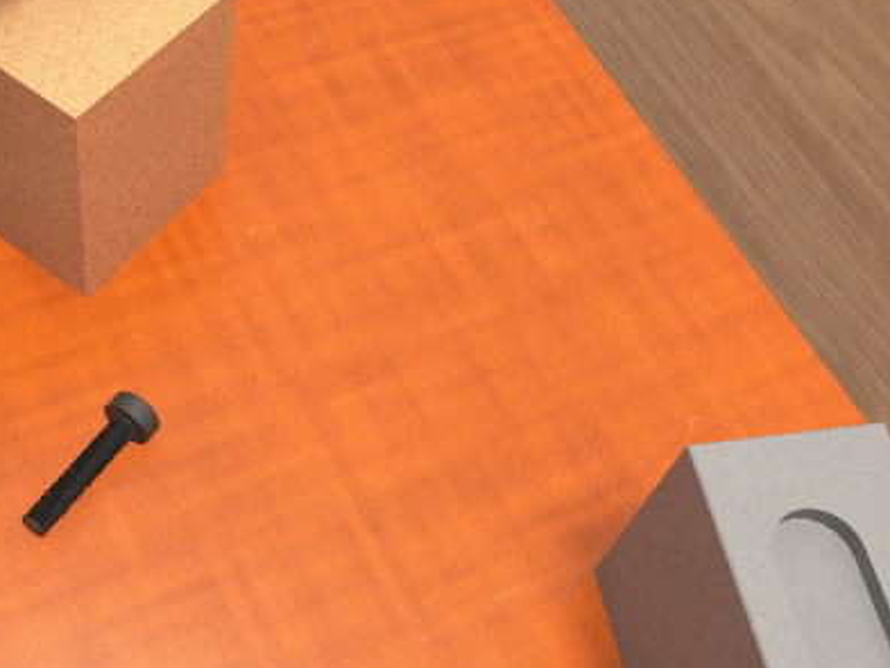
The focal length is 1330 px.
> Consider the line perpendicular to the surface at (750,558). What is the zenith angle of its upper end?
0 deg
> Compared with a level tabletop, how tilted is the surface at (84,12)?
0 deg
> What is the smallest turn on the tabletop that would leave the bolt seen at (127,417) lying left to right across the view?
59 deg
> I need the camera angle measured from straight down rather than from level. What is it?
34 deg
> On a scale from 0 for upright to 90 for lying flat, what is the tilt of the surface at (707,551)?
0 deg
